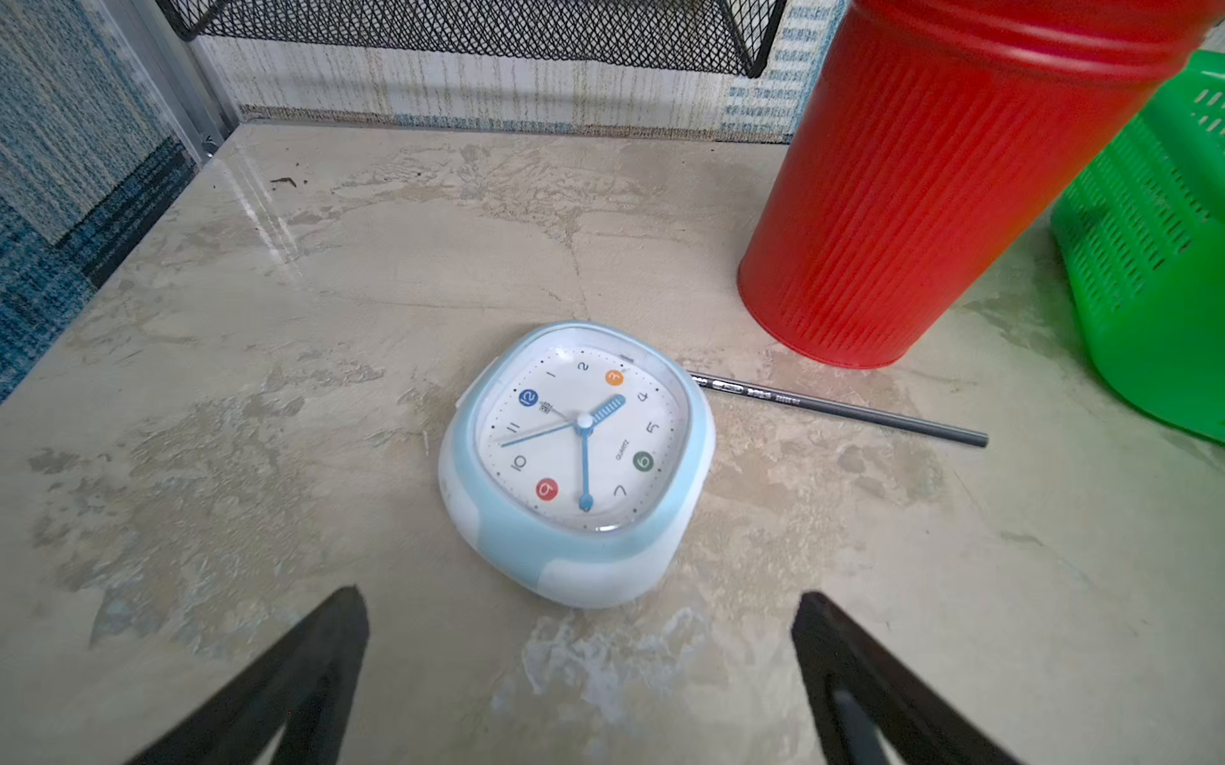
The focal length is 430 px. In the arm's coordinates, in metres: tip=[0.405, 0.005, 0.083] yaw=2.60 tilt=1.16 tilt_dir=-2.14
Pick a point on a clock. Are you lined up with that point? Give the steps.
Clock: at (577, 456)
Going straight down, the gripper lands at: (583, 660)
Gap right in the picture ≈ -0.004 m
Gap up in the picture ≈ 0.054 m
Picture right, in the arm's axes = (cos(yaw), sin(yaw)) = (cos(2.60), sin(2.60)) = (-0.857, 0.516)
Picture up, in the arm's axes = (-sin(yaw), cos(yaw)) = (-0.516, -0.857)
Move = gap right × picture right + gap up × picture up = -0.004 × (-0.857, 0.516) + 0.054 × (-0.516, -0.857) = (-0.024, -0.048) m
New position = tip + move = (0.405, 0.005) + (-0.024, -0.048) = (0.381, -0.043) m
Distance to move = √((-0.024)² + (-0.048)²) = 0.054 m
Lined up (within 0.02 m)? 0.054 ≥ 0.02, so no
